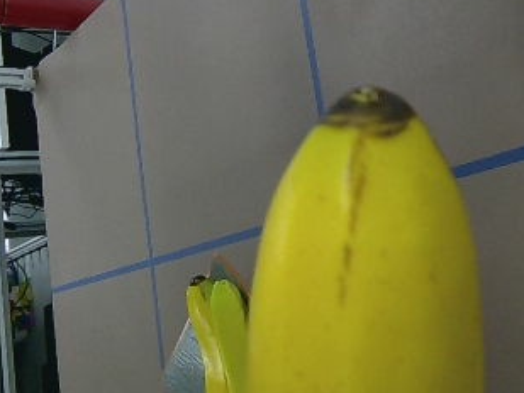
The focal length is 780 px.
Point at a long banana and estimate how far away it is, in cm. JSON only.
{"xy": [367, 390], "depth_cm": 11.6}
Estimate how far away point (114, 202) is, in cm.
115.6
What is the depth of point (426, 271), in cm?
11.9
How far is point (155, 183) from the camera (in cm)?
104.7
